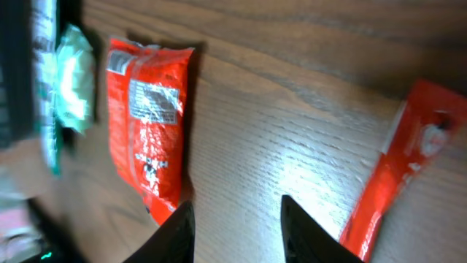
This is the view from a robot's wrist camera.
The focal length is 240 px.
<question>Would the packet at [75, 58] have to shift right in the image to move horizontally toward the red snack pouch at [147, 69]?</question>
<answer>yes</answer>
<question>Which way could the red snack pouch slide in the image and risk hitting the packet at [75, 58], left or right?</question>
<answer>left</answer>
